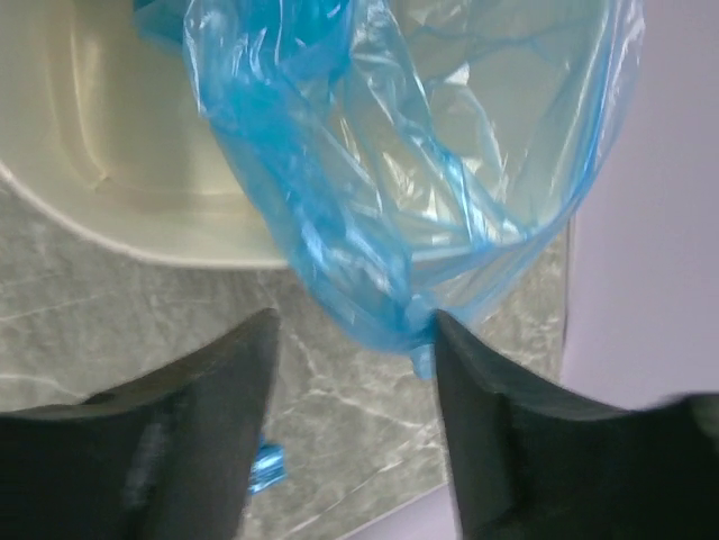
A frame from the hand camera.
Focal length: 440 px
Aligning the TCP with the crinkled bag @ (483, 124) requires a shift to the right.
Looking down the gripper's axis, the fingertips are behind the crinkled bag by 3.7 in.
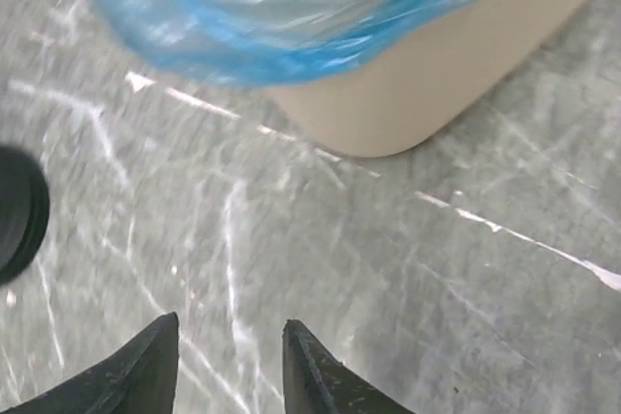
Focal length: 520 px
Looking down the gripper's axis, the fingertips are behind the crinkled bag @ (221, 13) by 2.8 in.
